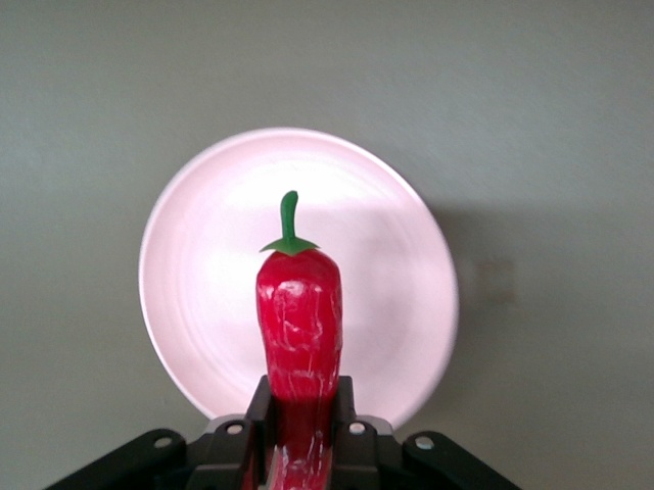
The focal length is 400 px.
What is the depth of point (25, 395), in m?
0.325
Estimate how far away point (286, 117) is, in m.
0.244
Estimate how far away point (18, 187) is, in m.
0.295
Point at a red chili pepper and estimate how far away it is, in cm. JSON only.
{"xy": [298, 280], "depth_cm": 12.4}
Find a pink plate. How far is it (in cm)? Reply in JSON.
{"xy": [215, 214], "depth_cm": 25.2}
